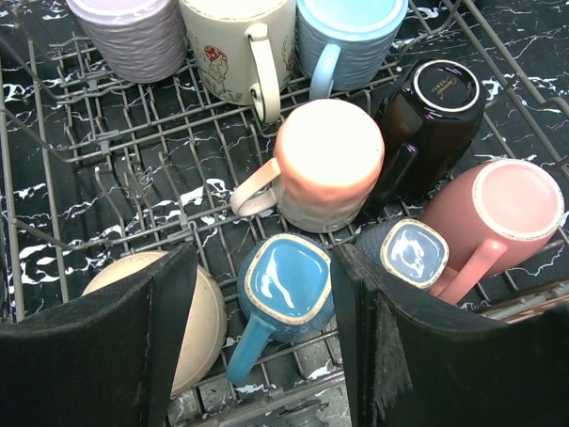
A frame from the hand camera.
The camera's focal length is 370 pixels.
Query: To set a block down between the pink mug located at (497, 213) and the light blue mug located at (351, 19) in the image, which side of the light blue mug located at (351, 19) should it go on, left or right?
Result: right
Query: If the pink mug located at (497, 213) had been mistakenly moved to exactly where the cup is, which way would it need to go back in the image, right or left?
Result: right
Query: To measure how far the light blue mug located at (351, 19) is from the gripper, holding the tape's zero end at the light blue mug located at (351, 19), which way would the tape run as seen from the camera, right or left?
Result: left
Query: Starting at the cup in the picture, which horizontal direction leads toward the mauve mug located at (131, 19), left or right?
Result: left
